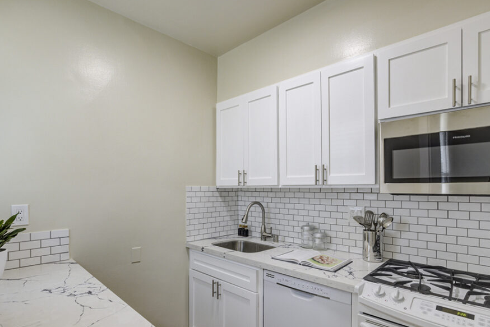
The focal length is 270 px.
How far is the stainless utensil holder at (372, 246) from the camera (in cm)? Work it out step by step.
Edge pixels: (373, 230), (372, 262)
True size: about 21.5 cm
Size in pixels = sqrt((373 - 372)^2 + (262 - 230)^2) = 32 px
Distance from the camera = focal length * true size / size in pixels = 270 * 21.5 / 32 = 181.4 cm
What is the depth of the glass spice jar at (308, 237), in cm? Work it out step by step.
Edge pixels: (307, 224), (307, 248)
True size: about 19.6 cm
Size in pixels = 248 - 224 = 24 px
Distance from the camera = focal length * true size / size in pixels = 270 * 19.6 / 24 = 220.5 cm
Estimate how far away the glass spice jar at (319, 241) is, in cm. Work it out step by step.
Edge pixels: (319, 229), (319, 250)
True size: about 16.5 cm
Size in pixels = 250 - 229 = 21 px
Distance from the camera = focal length * true size / size in pixels = 270 * 16.5 / 21 = 212.1 cm
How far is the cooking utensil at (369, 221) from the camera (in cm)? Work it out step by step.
Edge pixels: (370, 210), (367, 230)
True size: about 13.5 cm
Size in pixels = sqrt((370 - 367)^2 + (230 - 210)^2) = 20 px
Distance from the camera = focal length * true size / size in pixels = 270 * 13.5 / 20 = 182.2 cm
